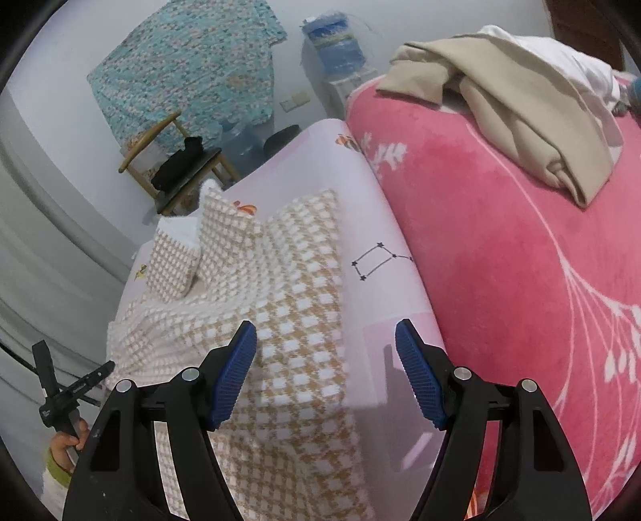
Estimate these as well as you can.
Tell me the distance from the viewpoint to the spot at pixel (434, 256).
roughly 7.1 inches
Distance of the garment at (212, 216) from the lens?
roughly 11.1 inches
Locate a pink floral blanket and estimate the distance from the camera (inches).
(500, 261), 5.3 inches
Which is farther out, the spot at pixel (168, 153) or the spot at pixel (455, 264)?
the spot at pixel (168, 153)
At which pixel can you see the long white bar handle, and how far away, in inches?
no long white bar handle in view
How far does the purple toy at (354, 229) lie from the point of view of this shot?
not in this picture
